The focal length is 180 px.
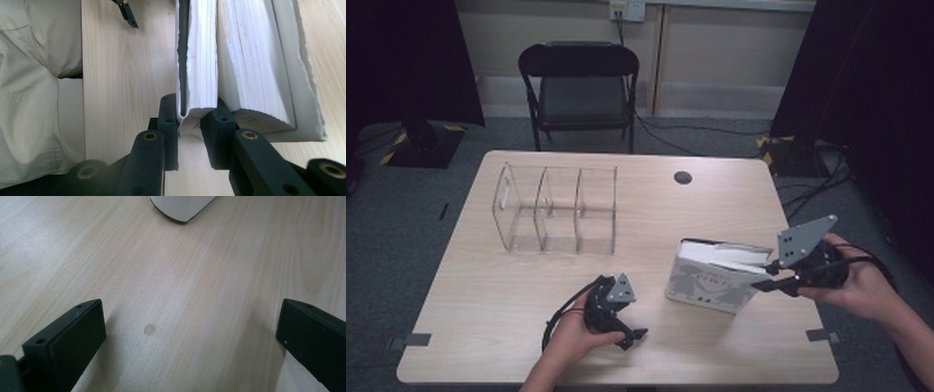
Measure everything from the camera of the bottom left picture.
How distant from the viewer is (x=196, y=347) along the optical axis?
0.306 feet

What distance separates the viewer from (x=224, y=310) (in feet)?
0.338

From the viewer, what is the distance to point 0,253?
121mm

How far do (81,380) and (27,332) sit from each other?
42 mm

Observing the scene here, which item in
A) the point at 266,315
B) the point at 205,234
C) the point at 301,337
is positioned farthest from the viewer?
the point at 205,234

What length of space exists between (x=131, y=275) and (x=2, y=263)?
3.42 inches

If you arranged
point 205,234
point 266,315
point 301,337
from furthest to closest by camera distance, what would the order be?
point 205,234, point 266,315, point 301,337

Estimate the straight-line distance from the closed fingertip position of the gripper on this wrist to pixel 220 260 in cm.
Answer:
3.8

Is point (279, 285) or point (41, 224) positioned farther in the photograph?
point (41, 224)

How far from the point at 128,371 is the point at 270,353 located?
2.89 inches

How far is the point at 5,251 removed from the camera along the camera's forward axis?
0.399 ft

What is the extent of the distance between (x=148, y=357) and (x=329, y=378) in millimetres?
73

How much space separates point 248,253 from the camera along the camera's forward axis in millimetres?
122

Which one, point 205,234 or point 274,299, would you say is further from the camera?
point 205,234

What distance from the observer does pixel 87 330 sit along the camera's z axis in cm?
7.1

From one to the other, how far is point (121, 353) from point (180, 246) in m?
0.079

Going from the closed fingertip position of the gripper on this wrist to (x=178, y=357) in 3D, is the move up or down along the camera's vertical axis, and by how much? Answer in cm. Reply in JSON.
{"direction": "down", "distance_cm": 2.5}

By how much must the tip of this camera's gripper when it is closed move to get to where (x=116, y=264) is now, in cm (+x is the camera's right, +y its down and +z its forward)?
(-4.7, -2.7, 0.4)

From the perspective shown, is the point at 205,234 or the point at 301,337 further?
the point at 205,234

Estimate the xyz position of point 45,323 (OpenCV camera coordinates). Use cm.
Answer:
(-7.2, 1.7, 9.8)

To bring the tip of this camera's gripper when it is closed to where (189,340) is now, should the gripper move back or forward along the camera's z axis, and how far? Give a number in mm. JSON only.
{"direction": "back", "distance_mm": 19}

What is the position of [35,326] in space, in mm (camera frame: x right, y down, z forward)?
(-77, 18, 98)

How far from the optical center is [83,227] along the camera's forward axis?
0.133 meters

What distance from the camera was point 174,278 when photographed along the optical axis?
0.368 ft

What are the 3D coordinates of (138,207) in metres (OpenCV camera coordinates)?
(-0.028, -0.070, 0.143)

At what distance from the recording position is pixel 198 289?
10.9cm
